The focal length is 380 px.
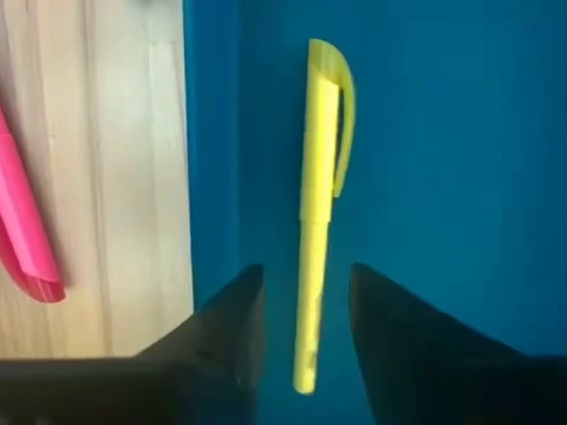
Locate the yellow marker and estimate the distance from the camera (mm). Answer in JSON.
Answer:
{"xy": [317, 213], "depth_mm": 143}

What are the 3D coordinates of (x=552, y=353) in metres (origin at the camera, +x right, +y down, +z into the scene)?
(0.128, 0.067, 0.184)

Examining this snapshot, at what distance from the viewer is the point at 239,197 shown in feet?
0.488

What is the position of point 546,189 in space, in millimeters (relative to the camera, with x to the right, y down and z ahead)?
(111, -10, 165)

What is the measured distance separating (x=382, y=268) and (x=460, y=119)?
0.068 metres

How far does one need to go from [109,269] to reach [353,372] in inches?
4.61

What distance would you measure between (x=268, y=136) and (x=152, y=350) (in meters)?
0.101

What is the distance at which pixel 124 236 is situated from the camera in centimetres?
14.9

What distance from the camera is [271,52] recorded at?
0.457 ft

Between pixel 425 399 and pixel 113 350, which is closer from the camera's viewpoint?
pixel 425 399

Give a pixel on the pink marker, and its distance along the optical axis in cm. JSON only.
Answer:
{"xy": [1, 177], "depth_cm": 13.0}

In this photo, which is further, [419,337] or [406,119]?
[406,119]

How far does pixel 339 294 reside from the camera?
0.544ft

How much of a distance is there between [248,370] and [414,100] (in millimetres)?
123

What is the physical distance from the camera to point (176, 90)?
13.9cm

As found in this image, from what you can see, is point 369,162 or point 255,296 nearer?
point 255,296

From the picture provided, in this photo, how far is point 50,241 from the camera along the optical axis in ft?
0.479

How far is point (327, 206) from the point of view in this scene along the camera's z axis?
0.470ft

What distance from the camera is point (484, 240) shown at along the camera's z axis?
6.60 inches
